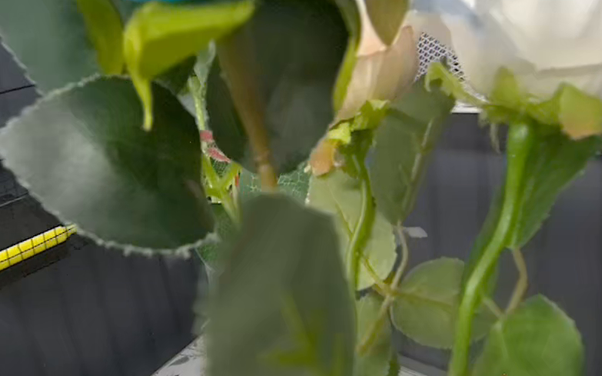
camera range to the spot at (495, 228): 181 mm
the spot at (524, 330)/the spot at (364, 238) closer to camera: the spot at (524, 330)
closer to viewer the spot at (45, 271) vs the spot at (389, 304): the spot at (389, 304)
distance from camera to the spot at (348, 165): 211 mm
